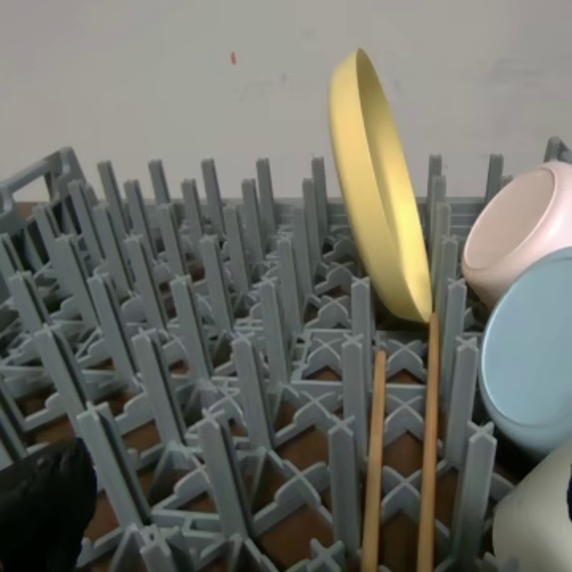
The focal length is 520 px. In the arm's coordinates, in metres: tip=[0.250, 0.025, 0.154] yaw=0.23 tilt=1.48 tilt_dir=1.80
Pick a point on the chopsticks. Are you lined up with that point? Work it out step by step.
Chopsticks: at (372, 461)
Spot straight below the gripper: below the picture
Gap right in the picture ≈ 0.018 m
Gap up in the picture ≈ 0.118 m
Picture right, in the arm's axes = (cos(yaw), sin(yaw)) = (cos(0.23), sin(0.23)) = (0.974, 0.228)
Picture up, in the arm's axes = (-sin(yaw), cos(yaw)) = (-0.228, 0.974)
Move = gap right · picture right + gap up · picture up = 0.018 · (0.974, 0.228) + 0.118 · (-0.228, 0.974) = (-0.009, 0.119) m
Target = tip + move = (0.250, 0.025) + (-0.009, 0.119) = (0.241, 0.144) m
Distance to move = √((-0.009)² + 0.119²) = 0.119 m
Lined up (within 0.02 m)? 0.119 ≥ 0.02, so no
